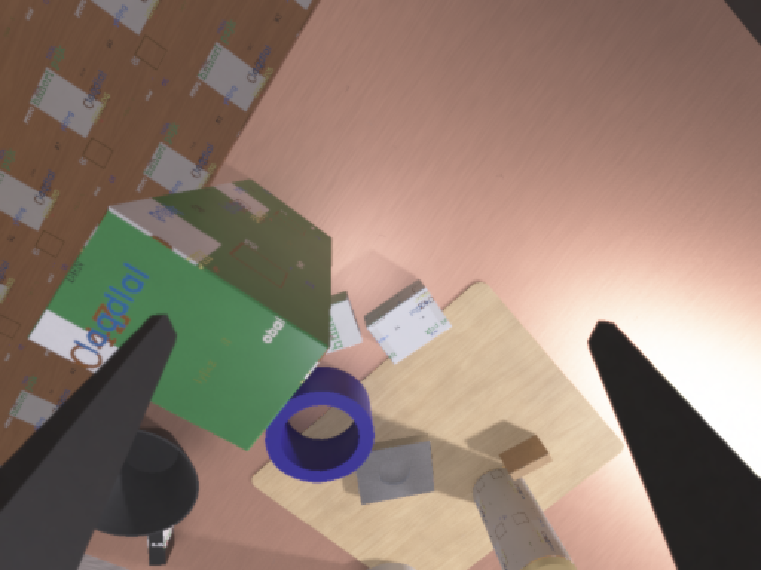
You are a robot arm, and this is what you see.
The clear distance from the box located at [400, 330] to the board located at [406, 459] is 4.4 inches.
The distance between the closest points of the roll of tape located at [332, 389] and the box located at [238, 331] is 3.6 inches.
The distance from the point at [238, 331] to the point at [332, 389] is 9.6 inches.
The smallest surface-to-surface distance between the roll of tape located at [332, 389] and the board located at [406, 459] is 0.3 inches.
